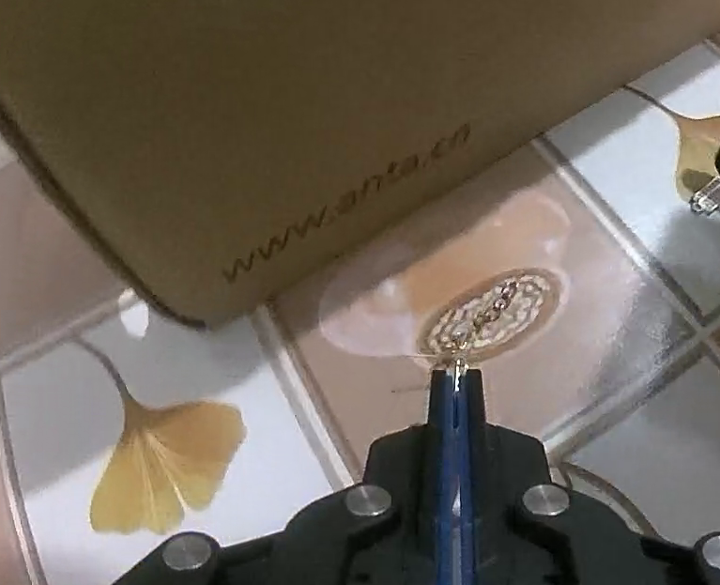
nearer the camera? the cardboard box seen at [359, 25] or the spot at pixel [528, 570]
The spot at pixel [528, 570], it seems.
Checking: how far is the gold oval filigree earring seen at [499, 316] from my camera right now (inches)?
5.8 inches from the camera.
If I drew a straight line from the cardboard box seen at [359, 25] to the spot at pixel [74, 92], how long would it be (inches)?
roughly 2.1 inches
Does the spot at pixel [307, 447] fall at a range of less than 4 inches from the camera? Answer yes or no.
no
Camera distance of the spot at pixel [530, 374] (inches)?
That's 5.5 inches.
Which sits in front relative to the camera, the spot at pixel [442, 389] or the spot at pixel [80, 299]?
Closer: the spot at pixel [442, 389]
